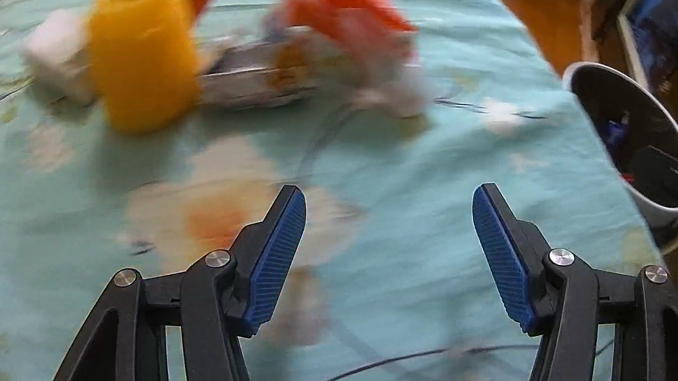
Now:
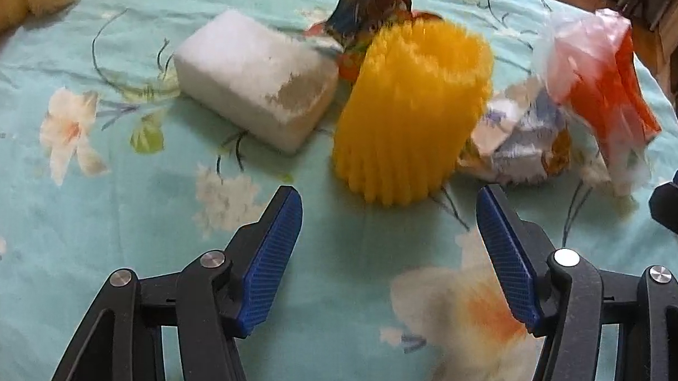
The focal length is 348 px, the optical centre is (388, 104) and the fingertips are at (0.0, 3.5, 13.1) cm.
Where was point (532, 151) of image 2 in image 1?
[245, 69]
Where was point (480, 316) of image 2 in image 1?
[201, 227]
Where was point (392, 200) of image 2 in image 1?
[128, 128]
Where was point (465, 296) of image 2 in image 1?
[187, 207]
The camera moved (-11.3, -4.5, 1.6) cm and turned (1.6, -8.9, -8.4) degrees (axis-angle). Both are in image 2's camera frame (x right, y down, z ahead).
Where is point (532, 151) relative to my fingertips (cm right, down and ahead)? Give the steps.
In image 1: (245, 69)
Lens distortion: too large to triangulate
Depth: about 16.2 cm
Right of the camera: about 7.2 cm
Down from the camera: about 2.4 cm
From the fingertips = (right, down, depth) - fingertips = (7.2, 2.4, 16.2) - (0.0, 3.5, 13.1) = (7.2, -1.1, 3.1) cm
Is that point where the fingertips would close? no
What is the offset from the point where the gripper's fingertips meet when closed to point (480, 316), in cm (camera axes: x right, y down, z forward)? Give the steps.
In image 1: (201, 227)
Lens distortion: too large to triangulate
Depth: about 13.0 cm
Right of the camera: about 4.1 cm
Down from the camera: about 9.5 cm
From the fingertips = (right, down, depth) - fingertips = (4.1, 9.5, 13.0) - (0.0, 3.5, 13.1) = (4.1, 6.0, -0.1) cm
Is that point where the fingertips would close? no
